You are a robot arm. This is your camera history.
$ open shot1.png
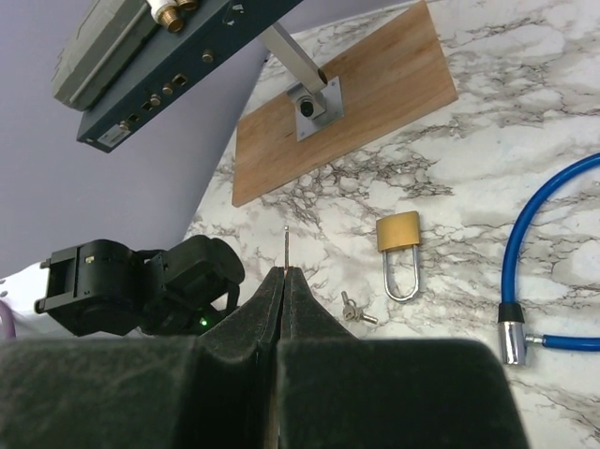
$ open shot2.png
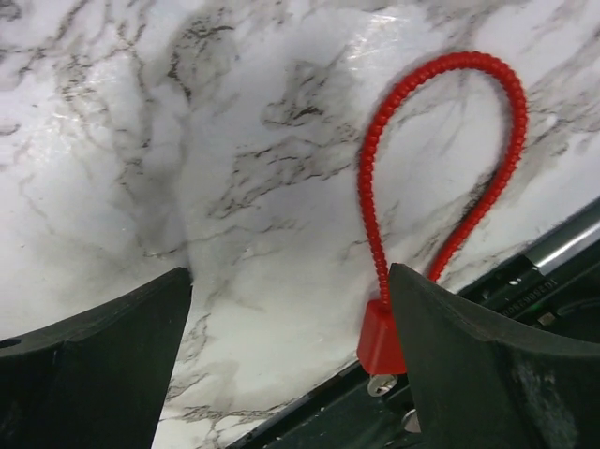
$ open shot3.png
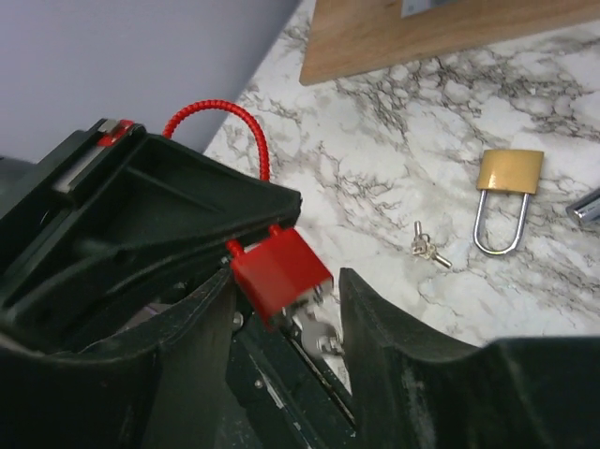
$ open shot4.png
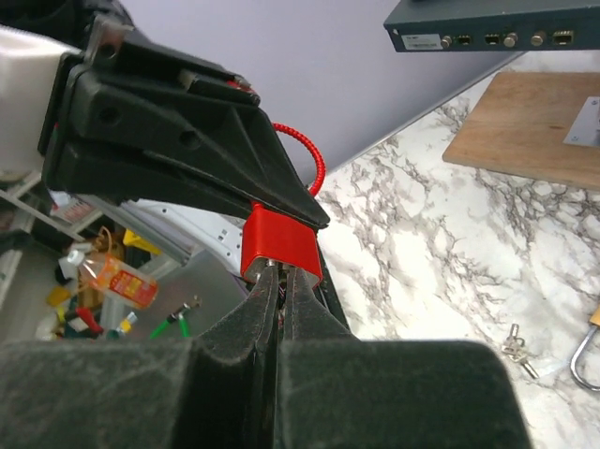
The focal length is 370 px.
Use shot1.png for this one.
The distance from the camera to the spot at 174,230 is 86.0 centimeters.
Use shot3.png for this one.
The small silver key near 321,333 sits 48.5 centimeters from the camera.
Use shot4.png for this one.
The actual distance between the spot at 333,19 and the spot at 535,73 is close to 37.9 centimeters.
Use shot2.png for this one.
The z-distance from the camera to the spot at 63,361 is 7.2 centimeters.
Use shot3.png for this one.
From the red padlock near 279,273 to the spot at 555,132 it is 37.5 centimeters.
